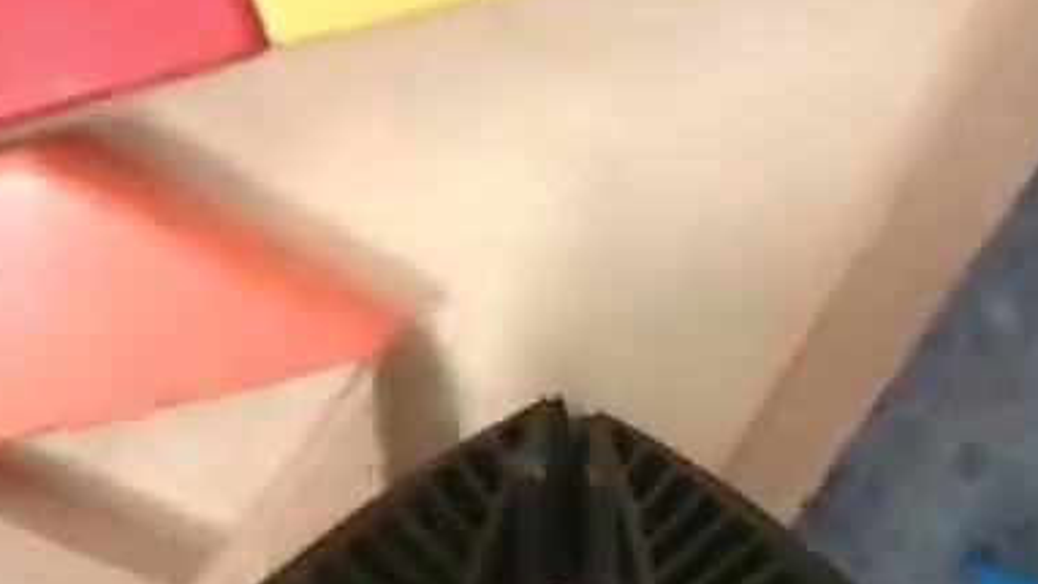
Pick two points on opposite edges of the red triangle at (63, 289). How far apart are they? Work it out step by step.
Physical size ~ 2.5 cm
Edges: (33, 145), (92, 422)
Size in the image = sqrt((92 - 33)**2 + (422 - 145)**2) = 283 px
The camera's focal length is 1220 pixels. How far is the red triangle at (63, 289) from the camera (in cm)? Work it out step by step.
Distance = focal length * physical size / size in the image = 1220 * 2.5 / 283 = 10.8 cm
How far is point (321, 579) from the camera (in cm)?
9.5
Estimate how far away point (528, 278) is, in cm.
11.4
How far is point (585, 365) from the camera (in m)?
0.12
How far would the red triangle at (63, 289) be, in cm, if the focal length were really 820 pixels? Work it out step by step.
Distance = focal length * physical size / size in the image = 820 * 2.5 / 283 = 7.2 cm
